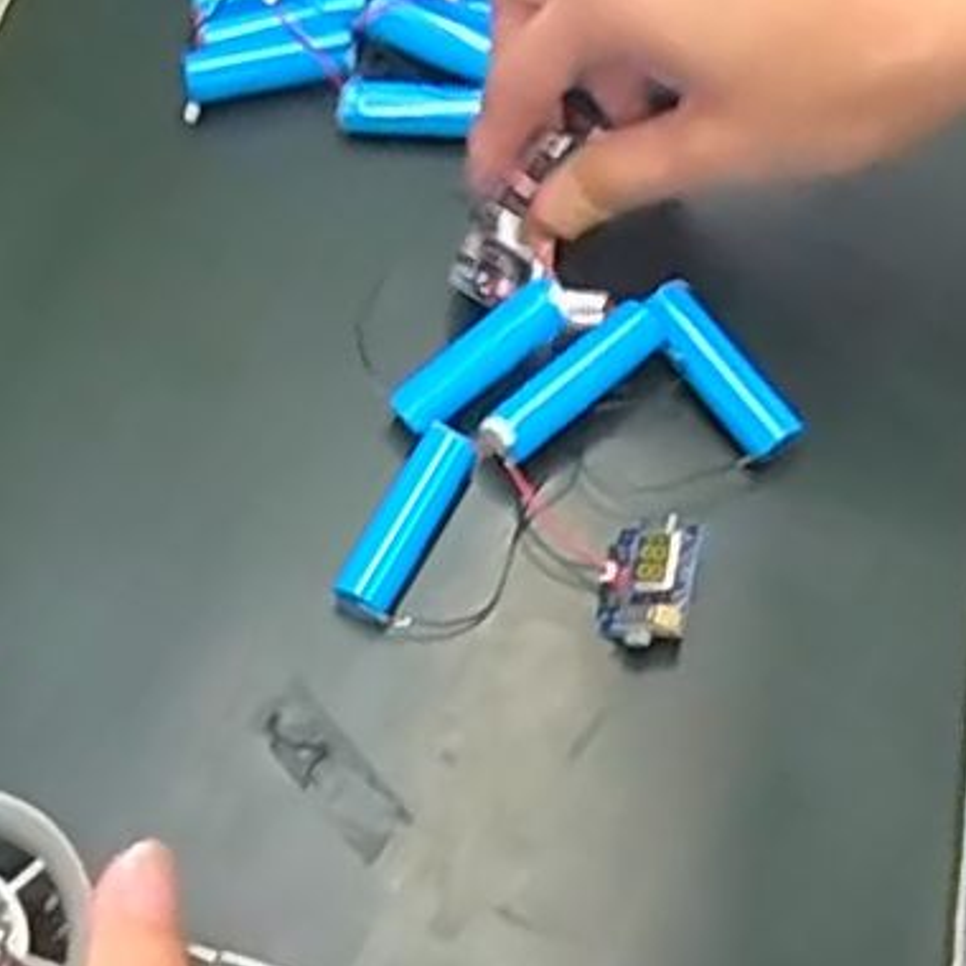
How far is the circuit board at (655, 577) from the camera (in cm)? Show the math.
Edges: (666, 517), (642, 654)
True span ≈ 3.3 cm
Span in pixels = √((666 - 642)² + (654 - 517)²) = 139 px
Focal length ≈ 1470 px
Distance = focal length × true span / span in pixels = 1470 × 3.3 / 139 = 34.9 cm
